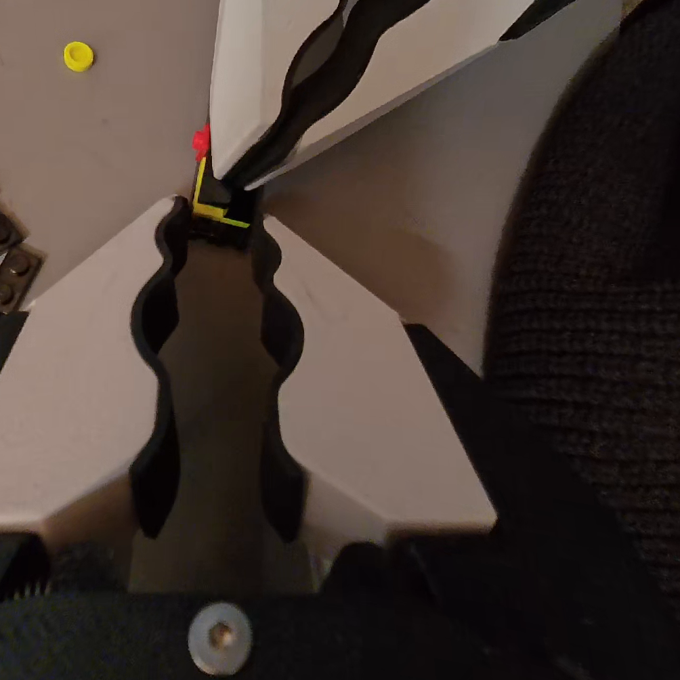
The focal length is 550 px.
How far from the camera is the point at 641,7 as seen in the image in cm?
26.1

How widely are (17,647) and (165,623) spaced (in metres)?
0.013

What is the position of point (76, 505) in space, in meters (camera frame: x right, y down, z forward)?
(-0.032, 0.020, 0.063)

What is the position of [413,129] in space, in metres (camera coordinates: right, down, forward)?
(0.023, -0.072, 0.185)

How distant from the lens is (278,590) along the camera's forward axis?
149mm

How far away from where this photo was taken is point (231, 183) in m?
0.131

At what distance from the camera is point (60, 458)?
6.8cm

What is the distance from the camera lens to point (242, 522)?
145 millimetres

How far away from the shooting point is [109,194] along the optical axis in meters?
0.135

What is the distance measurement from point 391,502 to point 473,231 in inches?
5.40

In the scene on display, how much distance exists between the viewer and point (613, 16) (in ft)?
0.783

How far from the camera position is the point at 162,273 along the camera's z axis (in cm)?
10.0

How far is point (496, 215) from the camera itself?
197mm

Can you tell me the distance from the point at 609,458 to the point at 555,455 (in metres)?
0.082

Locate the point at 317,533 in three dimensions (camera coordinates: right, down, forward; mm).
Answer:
(-4, 25, 78)
